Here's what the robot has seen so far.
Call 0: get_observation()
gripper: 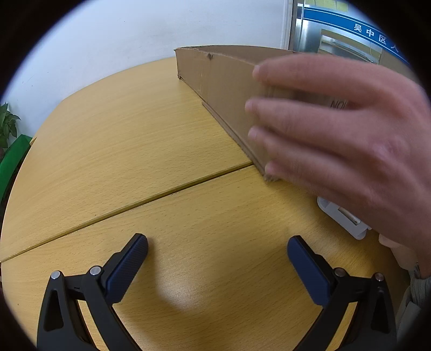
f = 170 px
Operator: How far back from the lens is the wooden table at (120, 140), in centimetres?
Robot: 18.4cm.
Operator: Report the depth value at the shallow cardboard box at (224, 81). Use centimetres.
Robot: 13.9cm.
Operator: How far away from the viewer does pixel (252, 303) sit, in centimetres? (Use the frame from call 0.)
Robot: 8.8cm.
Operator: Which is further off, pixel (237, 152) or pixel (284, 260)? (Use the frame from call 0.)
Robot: Pixel (237, 152).
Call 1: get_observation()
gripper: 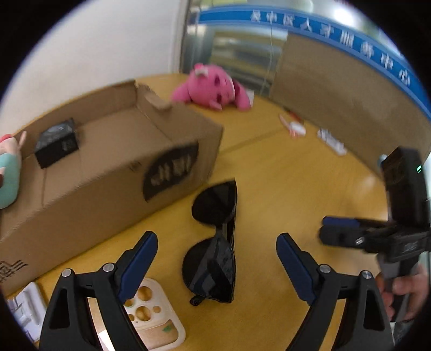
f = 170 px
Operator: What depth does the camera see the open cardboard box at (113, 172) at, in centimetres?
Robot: 10.8cm.
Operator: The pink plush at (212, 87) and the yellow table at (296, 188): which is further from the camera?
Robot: The pink plush.
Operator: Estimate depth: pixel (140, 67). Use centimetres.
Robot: 64.4cm.
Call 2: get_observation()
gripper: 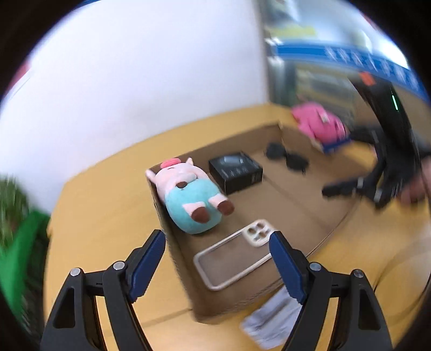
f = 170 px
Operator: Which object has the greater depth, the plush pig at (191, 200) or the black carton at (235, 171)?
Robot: The black carton.
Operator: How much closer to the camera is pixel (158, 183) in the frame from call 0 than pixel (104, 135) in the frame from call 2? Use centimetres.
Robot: 48.7cm.
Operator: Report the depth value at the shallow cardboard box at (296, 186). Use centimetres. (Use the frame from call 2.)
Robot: 36.7cm.
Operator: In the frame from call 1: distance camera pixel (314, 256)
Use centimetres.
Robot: 17.7cm.
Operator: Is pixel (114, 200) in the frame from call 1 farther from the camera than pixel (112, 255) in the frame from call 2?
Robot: Nope.
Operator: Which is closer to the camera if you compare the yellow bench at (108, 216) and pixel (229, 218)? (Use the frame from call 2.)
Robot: Pixel (229, 218).
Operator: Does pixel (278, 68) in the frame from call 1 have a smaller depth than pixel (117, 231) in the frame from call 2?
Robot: Nope.
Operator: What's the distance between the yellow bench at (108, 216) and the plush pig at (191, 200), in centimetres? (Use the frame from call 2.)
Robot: 30.7cm.
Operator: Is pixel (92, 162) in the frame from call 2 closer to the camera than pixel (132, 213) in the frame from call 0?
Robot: Nope.
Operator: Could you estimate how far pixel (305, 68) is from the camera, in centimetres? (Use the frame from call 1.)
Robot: 42.3cm.
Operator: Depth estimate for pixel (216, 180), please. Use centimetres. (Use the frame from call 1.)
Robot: 24.2cm.
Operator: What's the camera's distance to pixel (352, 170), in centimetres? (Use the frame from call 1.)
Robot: 35.8cm.
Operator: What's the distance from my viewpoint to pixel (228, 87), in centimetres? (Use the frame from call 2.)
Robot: 82.8cm.
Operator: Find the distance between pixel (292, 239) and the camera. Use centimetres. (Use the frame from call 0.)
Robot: 9.5cm.
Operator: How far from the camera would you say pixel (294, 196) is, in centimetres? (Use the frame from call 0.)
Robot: 13.7cm.
